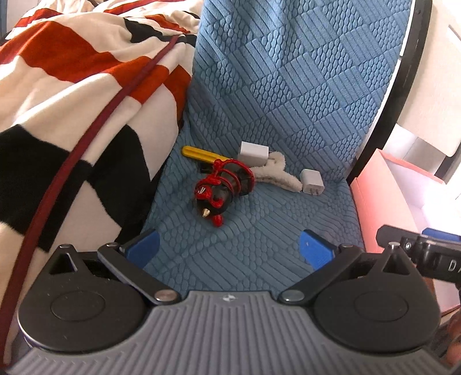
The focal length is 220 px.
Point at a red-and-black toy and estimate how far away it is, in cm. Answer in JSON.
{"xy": [231, 178], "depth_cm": 32.3}
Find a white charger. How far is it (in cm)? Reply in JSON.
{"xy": [311, 178], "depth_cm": 40.1}
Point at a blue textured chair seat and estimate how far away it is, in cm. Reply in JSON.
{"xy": [295, 77], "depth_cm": 32.1}
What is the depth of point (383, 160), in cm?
33.7
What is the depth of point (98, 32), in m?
0.238
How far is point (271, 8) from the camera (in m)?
0.251
